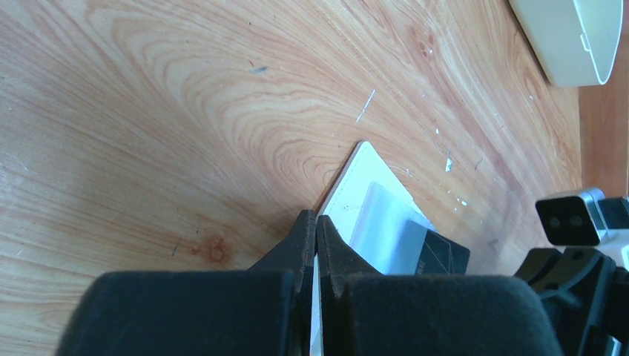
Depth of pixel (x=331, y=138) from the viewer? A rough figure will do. 16 cm
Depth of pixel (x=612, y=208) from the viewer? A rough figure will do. 23 cm
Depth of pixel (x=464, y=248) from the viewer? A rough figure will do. 24 cm
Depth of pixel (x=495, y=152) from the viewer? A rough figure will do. 28 cm
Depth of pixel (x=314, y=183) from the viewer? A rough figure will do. 16 cm
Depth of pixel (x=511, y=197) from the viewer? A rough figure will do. 31 cm
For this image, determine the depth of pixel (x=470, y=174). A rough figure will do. 25 cm
